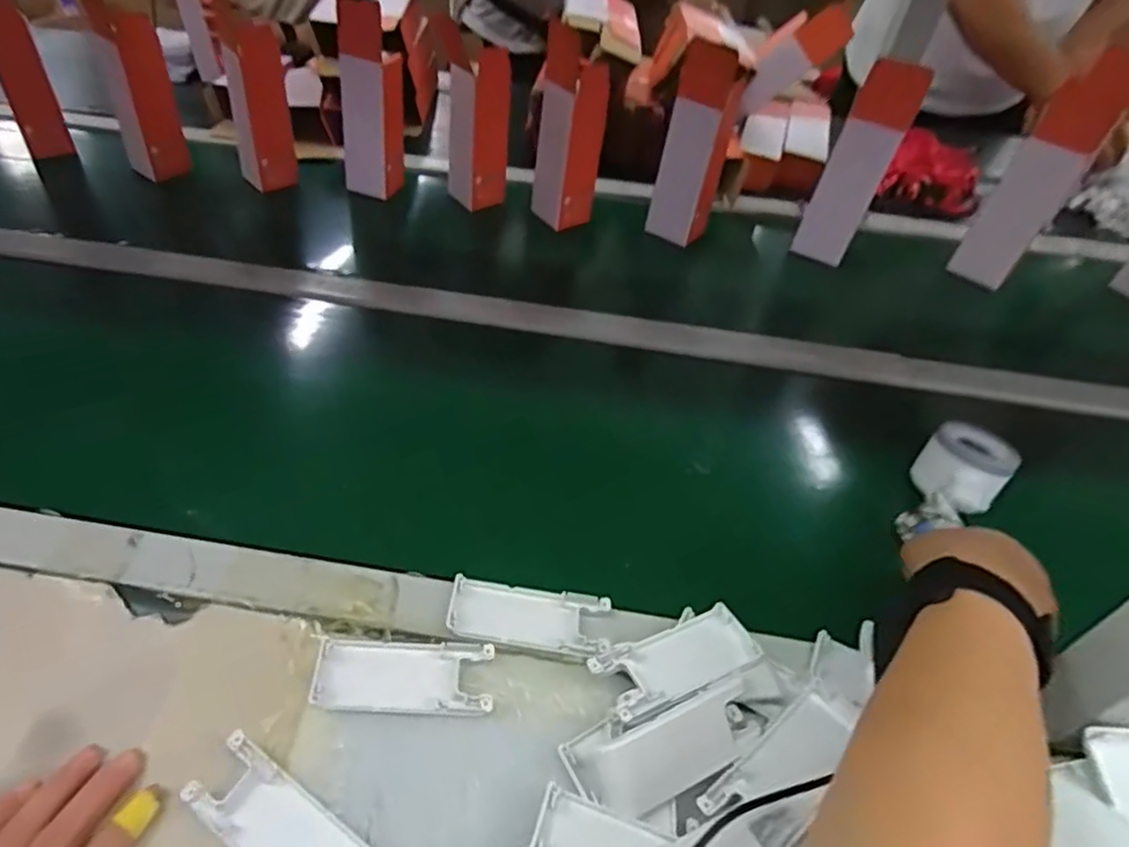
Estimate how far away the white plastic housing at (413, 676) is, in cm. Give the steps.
Edge pixels: (309, 689), (491, 697)
Physical size ≈ 11.2 cm
Size in the image = √((491 − 309)² + (697 − 689)²) = 182 px
Focal length ≈ 650 px
Distance = focal length × physical size / size in the image = 650 × 11.2 / 182 = 40.0 cm
